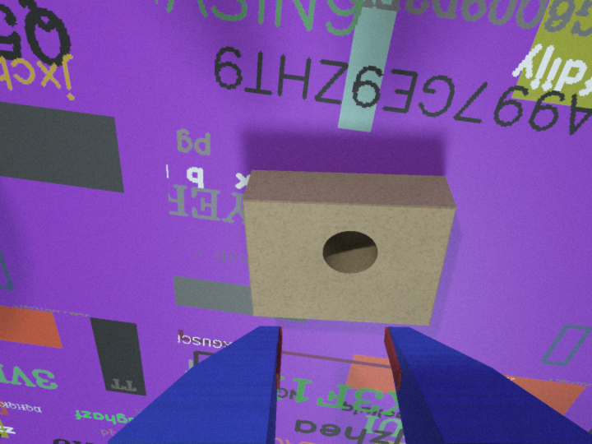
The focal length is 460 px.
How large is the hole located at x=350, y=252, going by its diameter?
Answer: 0.02 m
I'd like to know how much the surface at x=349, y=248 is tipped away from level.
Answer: 88°
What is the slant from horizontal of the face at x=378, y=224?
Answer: 0°
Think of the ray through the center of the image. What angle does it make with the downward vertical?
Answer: 36°
